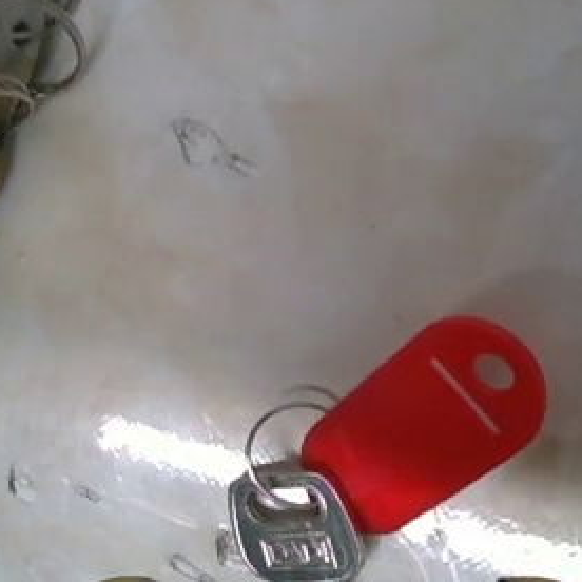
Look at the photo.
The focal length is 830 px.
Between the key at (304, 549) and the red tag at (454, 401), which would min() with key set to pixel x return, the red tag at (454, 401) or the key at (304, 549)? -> the key
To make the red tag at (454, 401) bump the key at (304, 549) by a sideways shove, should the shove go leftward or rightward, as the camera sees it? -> leftward
